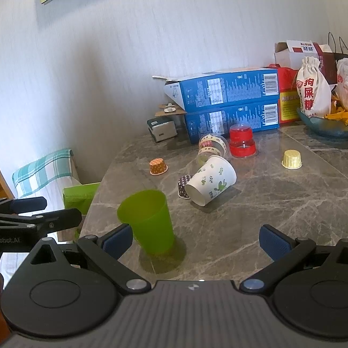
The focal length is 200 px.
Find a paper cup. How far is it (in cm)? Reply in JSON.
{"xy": [211, 180], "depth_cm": 36.0}
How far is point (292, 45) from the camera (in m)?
0.64
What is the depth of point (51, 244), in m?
0.07
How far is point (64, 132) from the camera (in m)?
0.81
